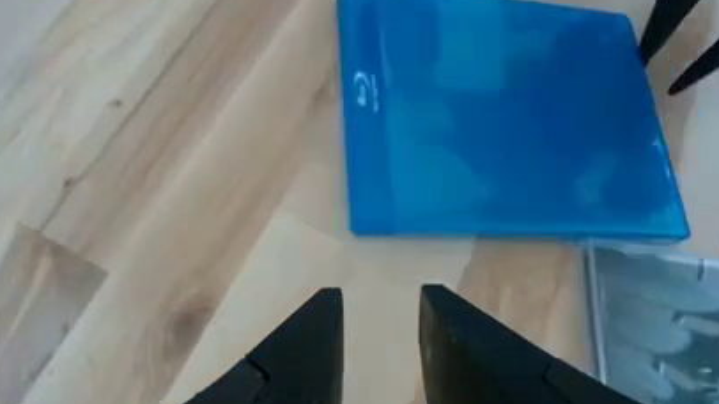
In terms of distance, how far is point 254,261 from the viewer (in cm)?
23.8

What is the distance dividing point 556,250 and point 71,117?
0.230 metres

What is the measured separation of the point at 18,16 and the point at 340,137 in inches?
6.11

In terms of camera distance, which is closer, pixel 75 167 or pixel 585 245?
pixel 75 167

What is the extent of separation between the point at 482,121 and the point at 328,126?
0.251ft

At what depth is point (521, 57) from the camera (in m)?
0.309

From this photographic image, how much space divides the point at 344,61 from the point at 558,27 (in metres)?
0.128

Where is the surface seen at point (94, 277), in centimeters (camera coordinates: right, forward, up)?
(-10.4, 21.9, -2.9)

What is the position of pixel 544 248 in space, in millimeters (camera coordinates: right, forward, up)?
(88, 279, -23)

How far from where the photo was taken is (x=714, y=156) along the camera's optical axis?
33.1 cm

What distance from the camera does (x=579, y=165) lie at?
292 mm

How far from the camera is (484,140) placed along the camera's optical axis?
283 millimetres

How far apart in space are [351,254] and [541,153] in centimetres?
11.1

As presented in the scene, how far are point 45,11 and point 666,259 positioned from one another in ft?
1.053

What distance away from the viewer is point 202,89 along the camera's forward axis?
262mm

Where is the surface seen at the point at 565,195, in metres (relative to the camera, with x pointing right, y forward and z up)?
(0.100, 0.283, 0.003)

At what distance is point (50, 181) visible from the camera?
0.228 m

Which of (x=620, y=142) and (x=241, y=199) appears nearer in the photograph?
(x=241, y=199)

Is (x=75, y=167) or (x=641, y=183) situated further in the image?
(x=641, y=183)

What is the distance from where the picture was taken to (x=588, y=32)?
0.330m

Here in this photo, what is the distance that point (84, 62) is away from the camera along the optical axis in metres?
0.251
